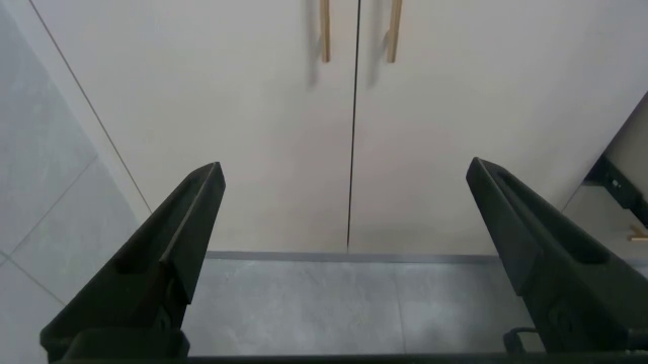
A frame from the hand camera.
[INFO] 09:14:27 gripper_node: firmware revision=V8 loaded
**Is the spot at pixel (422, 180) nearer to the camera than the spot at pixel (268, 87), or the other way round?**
spot at pixel (268, 87)

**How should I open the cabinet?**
Grip one of the vertical bar handles and pull the door gently outward.

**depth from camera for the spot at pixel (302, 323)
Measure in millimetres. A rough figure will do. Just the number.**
783

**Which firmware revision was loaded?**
The firmware revision loaded was V8.

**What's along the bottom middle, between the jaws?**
It's a grey tiled floor.

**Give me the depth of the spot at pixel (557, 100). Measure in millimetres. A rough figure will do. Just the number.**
482

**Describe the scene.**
A pair of plain white cabinet doors with slim gold-coloured handles stands in front of the camera, above a grey tiled floor. Two black gripper jaws reach in from the left and right. More grey tile is visible at the left, and part of another dark object shows at the right edge.

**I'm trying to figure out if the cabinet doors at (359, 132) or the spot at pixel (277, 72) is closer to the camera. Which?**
spot at pixel (277, 72)

